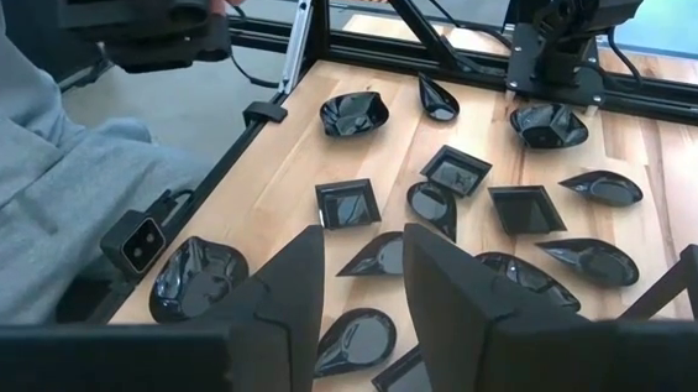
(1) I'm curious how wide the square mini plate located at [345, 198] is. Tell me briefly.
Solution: Somewhere near 6.0 centimetres.
